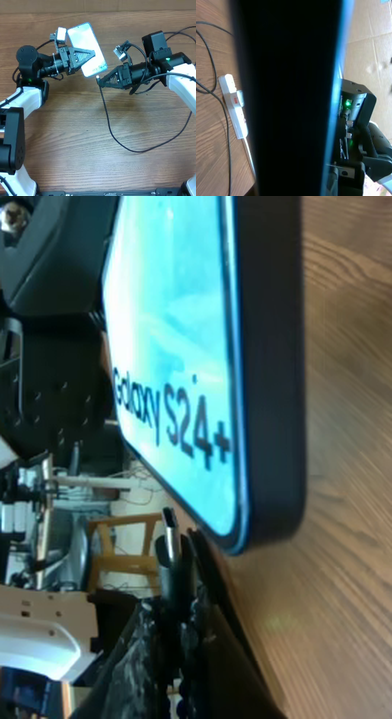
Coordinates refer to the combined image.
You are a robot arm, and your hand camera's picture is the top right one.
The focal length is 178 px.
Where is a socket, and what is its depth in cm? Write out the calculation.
Location: (235, 106)
Endpoints: (226, 74), (245, 137)
Apparent size = sqrt((245 - 226)^2 + (137 - 74)^2) = 66 px
Real size: about 20.8 cm
Distance = focal length * real size / apparent size = 178 * 20.8 / 66 = 56.1 cm
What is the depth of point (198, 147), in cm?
37.0
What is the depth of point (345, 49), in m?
0.894
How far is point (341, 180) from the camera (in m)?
0.189
